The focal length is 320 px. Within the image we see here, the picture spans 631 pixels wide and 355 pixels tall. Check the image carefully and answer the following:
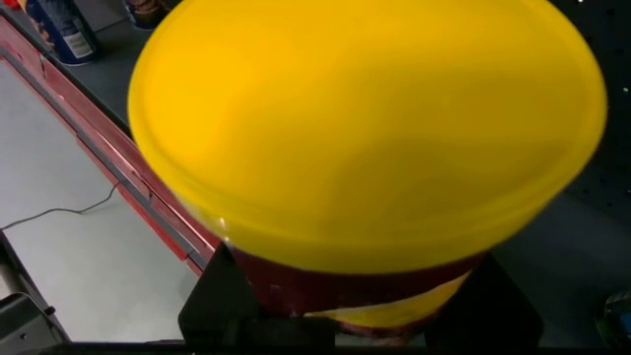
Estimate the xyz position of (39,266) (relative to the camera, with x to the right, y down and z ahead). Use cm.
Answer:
(-102.2, 34.0, 120.3)

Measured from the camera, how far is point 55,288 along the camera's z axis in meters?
1.160

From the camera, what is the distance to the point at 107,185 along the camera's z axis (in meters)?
1.354

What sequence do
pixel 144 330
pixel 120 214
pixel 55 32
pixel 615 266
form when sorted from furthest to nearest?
pixel 120 214
pixel 144 330
pixel 55 32
pixel 615 266

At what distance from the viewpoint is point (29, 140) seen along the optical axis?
1473 millimetres

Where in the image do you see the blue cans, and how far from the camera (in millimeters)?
[64, 29], 451 millimeters

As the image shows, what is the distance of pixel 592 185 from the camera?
34.7 centimetres

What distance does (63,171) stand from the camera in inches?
54.97

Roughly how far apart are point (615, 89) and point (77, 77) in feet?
2.117

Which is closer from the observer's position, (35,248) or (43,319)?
(43,319)

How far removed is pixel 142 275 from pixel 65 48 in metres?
0.928

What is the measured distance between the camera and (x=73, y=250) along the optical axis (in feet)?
4.035

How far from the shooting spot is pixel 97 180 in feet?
4.487

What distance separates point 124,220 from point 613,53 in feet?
4.760

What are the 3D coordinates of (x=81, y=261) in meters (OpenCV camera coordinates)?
(-0.872, 0.323, 1.208)

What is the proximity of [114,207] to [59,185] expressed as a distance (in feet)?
0.929

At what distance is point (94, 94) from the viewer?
45.5cm

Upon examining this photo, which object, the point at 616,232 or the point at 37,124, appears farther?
the point at 37,124
